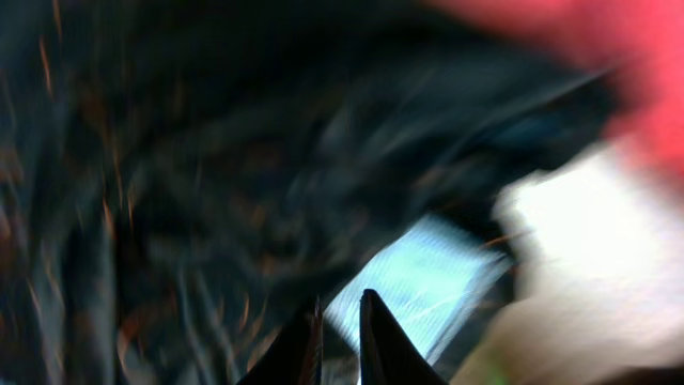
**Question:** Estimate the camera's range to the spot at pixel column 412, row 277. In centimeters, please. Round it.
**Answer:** 18 cm

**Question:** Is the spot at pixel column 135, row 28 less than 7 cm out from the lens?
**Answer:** no

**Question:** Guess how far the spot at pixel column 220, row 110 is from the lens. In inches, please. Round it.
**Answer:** 7 in

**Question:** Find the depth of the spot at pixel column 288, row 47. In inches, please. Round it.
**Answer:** 6 in

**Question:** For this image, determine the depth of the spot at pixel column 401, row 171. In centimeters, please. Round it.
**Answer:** 16 cm

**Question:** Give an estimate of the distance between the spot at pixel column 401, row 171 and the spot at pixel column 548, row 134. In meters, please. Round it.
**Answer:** 0.06 m

